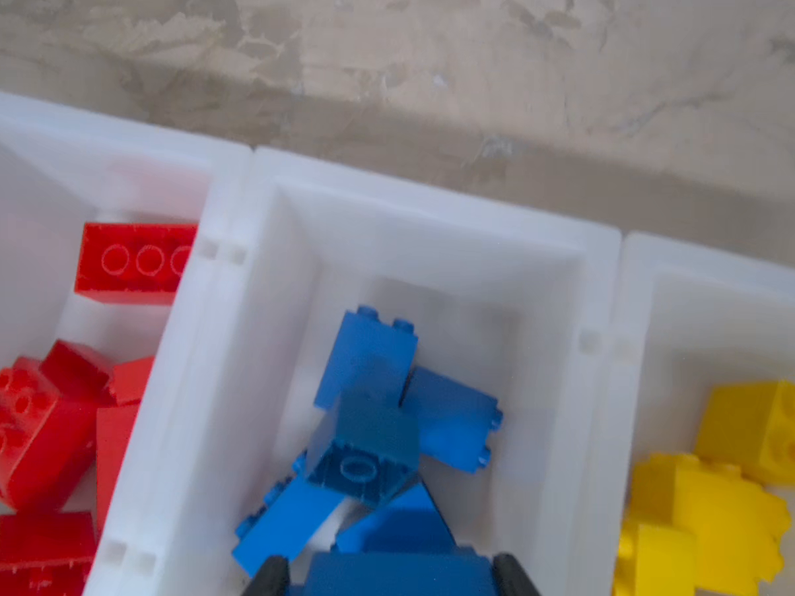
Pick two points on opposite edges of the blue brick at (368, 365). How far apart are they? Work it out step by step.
True span ≈ 3.1 cm
Opposite edges: (331, 352), (405, 378)
Span in pixels = sqrt((405 - 331)^2 + (378 - 352)^2) = 78 px
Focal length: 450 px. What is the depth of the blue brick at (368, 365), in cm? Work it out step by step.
Distance from the camera = focal length * true span / span in pixels = 450 * 3.1 / 78 = 17.9 cm
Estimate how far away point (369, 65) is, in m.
0.241
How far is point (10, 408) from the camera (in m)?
0.175
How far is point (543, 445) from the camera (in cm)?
13.6
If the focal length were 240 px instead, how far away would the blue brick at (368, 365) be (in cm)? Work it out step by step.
Distance from the camera = focal length * true span / span in pixels = 240 * 3.1 / 78 = 9.5 cm
